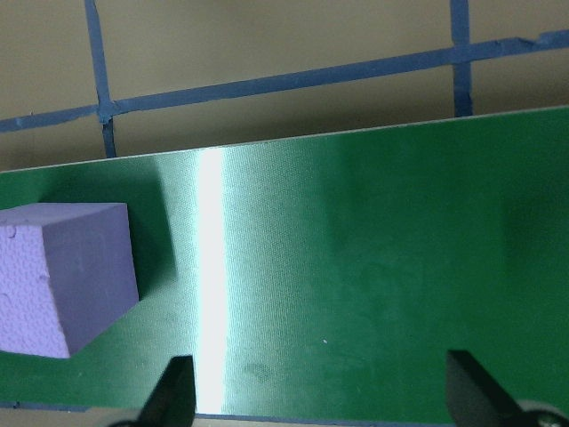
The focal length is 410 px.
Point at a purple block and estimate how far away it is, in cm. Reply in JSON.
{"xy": [61, 276], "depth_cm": 18.3}
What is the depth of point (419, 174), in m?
0.19
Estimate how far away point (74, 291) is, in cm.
18.9
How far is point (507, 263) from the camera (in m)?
0.18
